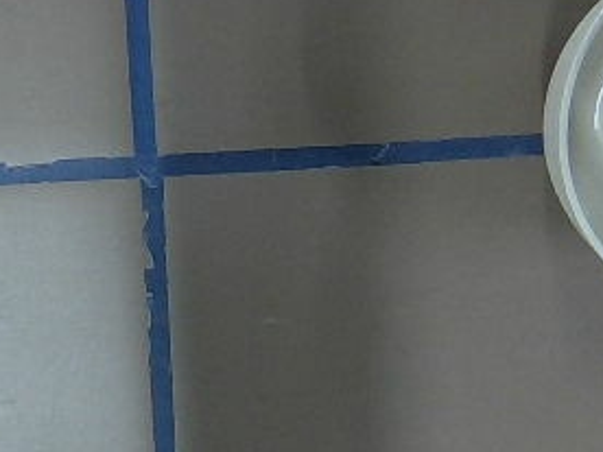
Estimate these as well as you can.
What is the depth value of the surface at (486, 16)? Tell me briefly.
Measured from the camera, the surface at (486, 16) is 45.5 cm away.
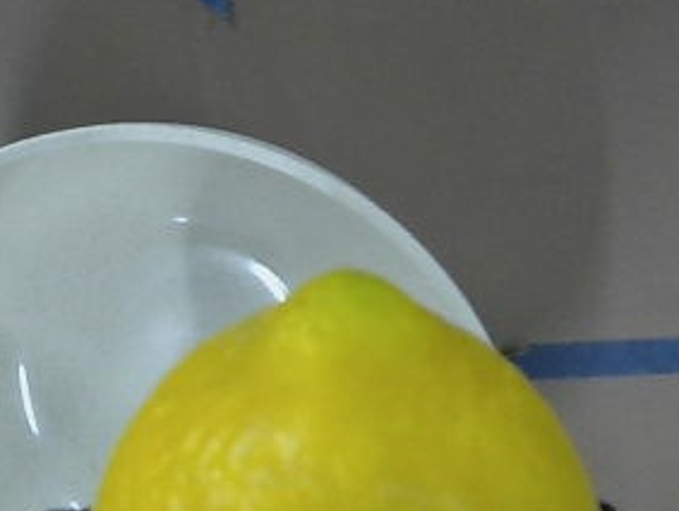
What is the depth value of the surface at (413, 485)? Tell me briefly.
Measured from the camera, the surface at (413, 485) is 11.5 cm away.
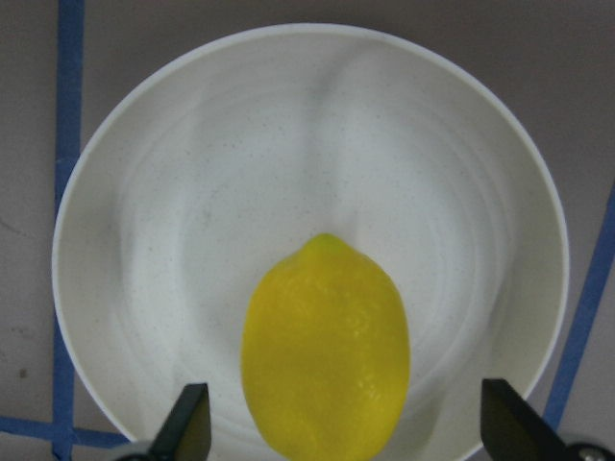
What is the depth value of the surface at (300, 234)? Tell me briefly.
Measured from the camera, the surface at (300, 234) is 19.1 cm away.
